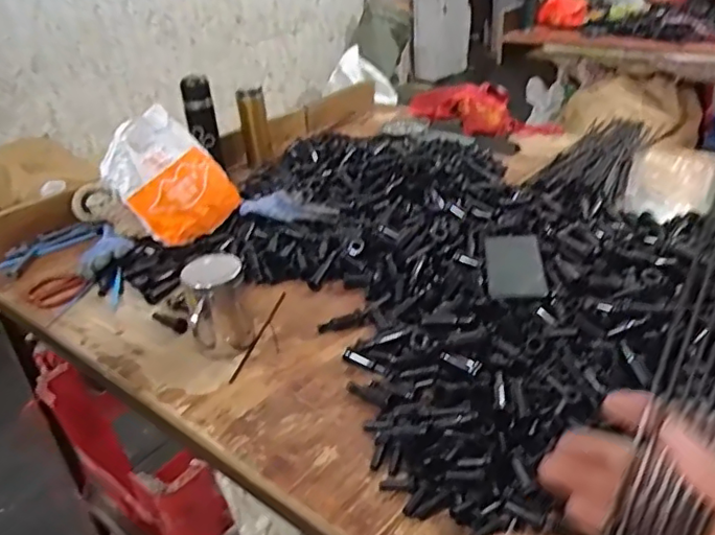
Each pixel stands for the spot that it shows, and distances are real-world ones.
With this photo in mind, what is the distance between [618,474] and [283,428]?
45.0cm

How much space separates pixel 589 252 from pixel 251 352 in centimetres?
49.4

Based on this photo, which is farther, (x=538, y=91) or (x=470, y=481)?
(x=538, y=91)

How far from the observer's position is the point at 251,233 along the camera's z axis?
1049 mm

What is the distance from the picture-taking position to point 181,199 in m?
1.03

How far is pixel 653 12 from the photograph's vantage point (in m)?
2.32

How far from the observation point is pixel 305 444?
26.43 inches

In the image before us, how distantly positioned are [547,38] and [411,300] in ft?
6.46

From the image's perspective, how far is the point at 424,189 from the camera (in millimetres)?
1094

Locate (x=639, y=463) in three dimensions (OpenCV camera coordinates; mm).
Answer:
(140, 97, 300)

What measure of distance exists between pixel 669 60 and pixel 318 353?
193.1cm

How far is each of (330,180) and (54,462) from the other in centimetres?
103.2

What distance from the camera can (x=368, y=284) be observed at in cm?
91.8

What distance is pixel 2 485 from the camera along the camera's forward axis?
1474 mm

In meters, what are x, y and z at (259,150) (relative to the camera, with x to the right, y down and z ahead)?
(-0.220, -0.262, 1.358)

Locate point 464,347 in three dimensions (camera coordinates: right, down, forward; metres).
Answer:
(0.128, 0.095, 0.720)

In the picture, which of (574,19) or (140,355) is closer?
(140,355)

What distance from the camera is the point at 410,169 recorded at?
1.13 metres

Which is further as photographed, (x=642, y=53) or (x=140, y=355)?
(x=642, y=53)

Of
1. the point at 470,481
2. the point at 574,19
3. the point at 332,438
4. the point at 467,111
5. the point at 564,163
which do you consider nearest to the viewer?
the point at 470,481

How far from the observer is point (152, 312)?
90.7 cm

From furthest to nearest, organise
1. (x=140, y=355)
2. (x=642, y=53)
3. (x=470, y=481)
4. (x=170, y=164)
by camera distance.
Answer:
1. (x=642, y=53)
2. (x=170, y=164)
3. (x=140, y=355)
4. (x=470, y=481)

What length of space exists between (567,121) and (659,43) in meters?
0.46
